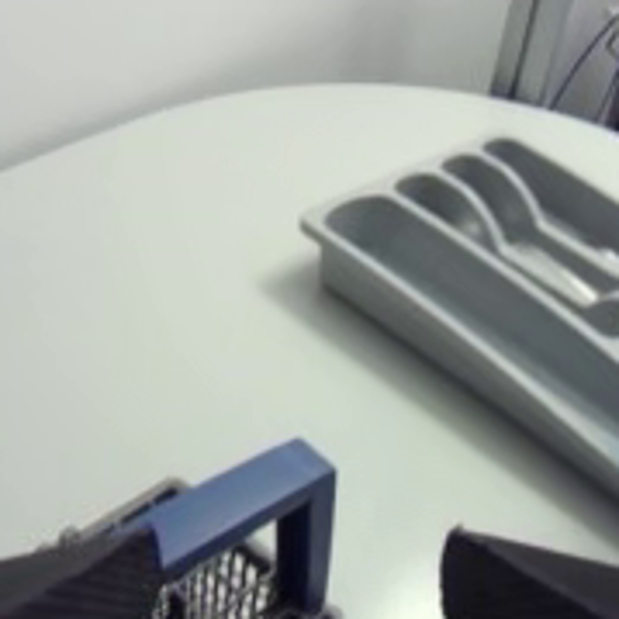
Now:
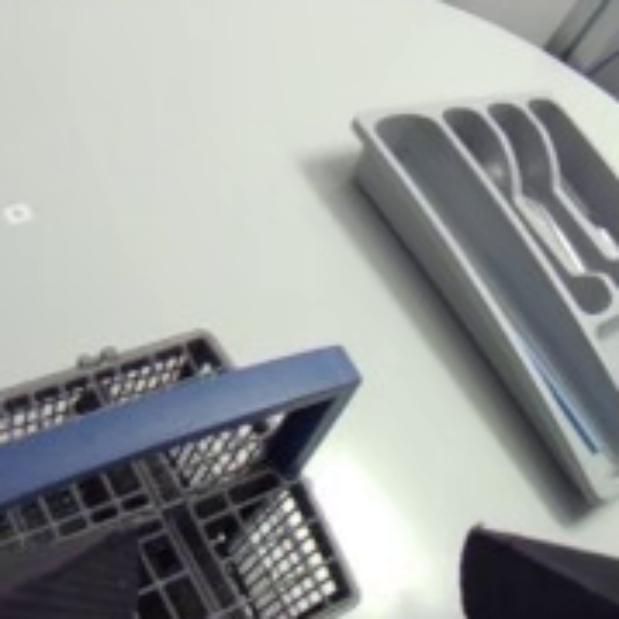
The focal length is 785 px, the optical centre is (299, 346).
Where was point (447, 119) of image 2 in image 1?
[402, 190]
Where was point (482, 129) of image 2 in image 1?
[443, 190]
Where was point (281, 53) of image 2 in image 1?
[215, 183]
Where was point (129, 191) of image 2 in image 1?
[83, 366]
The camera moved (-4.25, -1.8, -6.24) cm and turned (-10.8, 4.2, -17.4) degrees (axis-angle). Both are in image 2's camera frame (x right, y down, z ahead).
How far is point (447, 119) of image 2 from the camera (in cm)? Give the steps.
Match in image 1: (402, 190)
Lens distortion: too large to triangulate
Depth ≈ 67.9 cm
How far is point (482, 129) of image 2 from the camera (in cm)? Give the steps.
Match in image 1: (443, 190)
Lens distortion: too large to triangulate
Depth ≈ 68.9 cm
